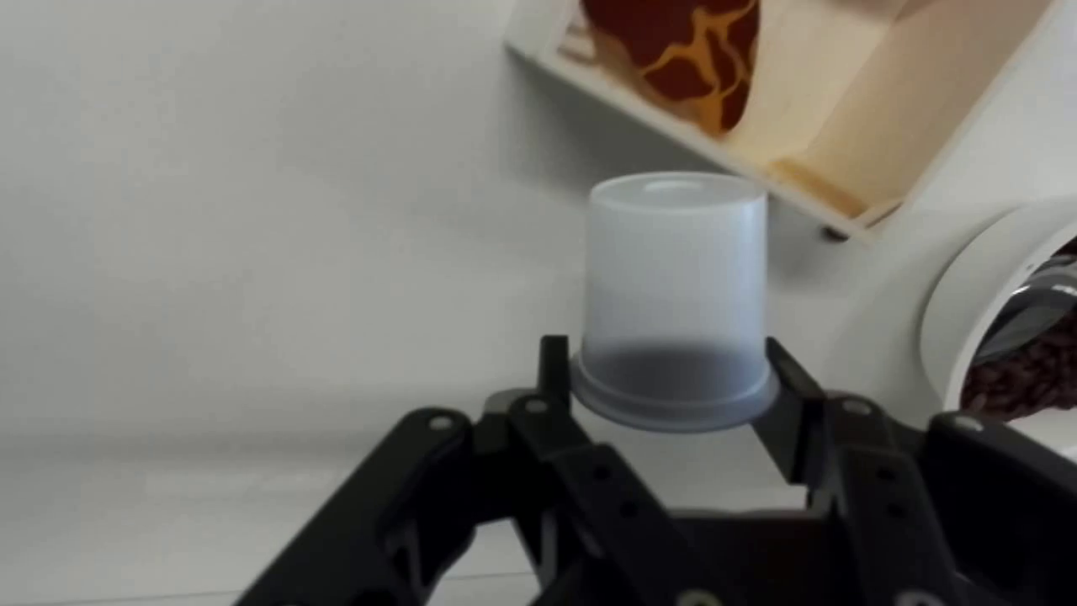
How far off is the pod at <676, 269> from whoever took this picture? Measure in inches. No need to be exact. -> The pod at <676, 269> sits about 5 inches away.
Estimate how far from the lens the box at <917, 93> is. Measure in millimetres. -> Roughly 206 millimetres.
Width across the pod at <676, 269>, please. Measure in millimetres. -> My estimate is 43 millimetres.
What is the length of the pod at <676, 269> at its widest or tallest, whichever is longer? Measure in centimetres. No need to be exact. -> 6 centimetres.
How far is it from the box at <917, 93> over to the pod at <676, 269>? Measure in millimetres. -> About 133 millimetres, straight-line.
